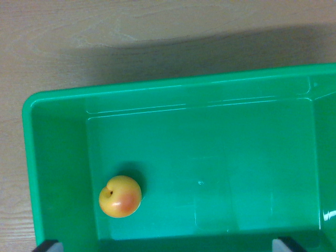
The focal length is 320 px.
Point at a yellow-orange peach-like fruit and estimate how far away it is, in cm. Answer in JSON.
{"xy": [120, 196], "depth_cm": 45.0}
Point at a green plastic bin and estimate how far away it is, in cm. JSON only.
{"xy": [58, 157], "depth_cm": 42.6}
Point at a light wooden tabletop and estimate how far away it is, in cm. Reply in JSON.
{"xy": [105, 31], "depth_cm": 49.3}
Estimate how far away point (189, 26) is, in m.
0.483
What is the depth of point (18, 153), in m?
0.521
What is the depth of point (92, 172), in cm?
50.5
